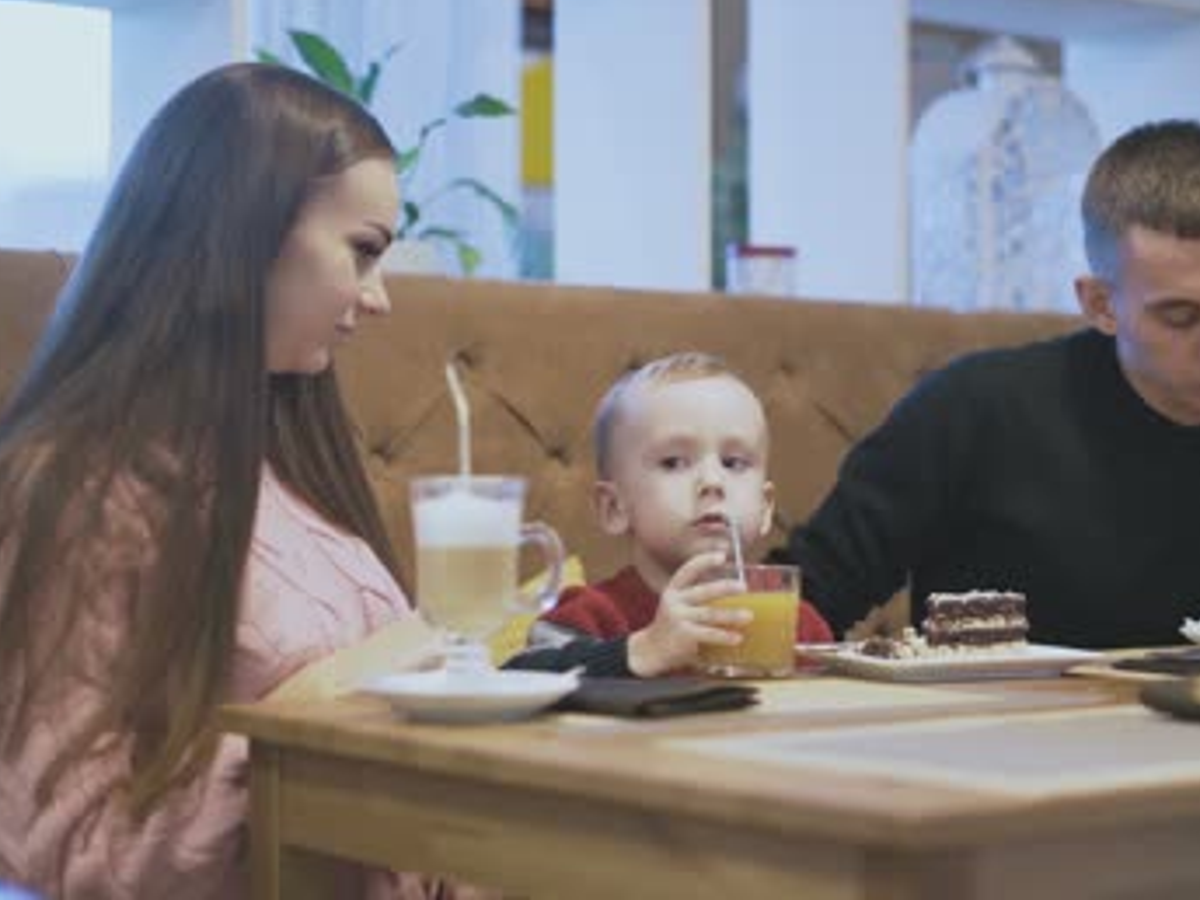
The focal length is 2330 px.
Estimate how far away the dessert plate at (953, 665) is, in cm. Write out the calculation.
Opposite edges: (802, 655), (1105, 655)
Physical size ≈ 26.2 cm
Size in the image = 1105 − 802 = 303 px
Depth = focal length × physical size / size in the image = 2330 × 26.2 / 303 = 201.5 cm
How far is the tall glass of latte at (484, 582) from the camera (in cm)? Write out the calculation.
Opposite edges: (488, 475), (488, 668)
Physical size ≈ 13.4 cm
Size in the image = 668 − 475 = 193 px
Depth = focal length × physical size / size in the image = 2330 × 13.4 / 193 = 161.8 cm
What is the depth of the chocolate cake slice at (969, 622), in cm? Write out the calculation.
Opposite edges: (921, 623), (1028, 619)
Physical size ≈ 9.5 cm
Size in the image = √((1028 − 921)² + (623 − 619)²) = 107 px
Depth = focal length × physical size / size in the image = 2330 × 9.5 / 107 = 206.9 cm
